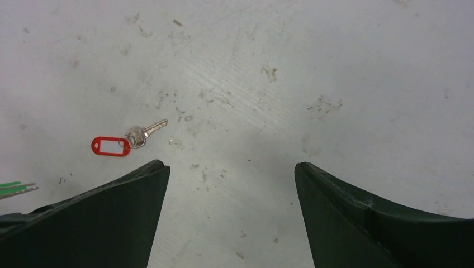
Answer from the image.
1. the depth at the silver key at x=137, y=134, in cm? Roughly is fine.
approx. 29 cm
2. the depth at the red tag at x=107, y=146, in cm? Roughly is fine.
approx. 29 cm
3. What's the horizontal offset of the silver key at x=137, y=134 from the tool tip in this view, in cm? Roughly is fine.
left: 11 cm
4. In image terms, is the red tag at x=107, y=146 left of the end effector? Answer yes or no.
yes
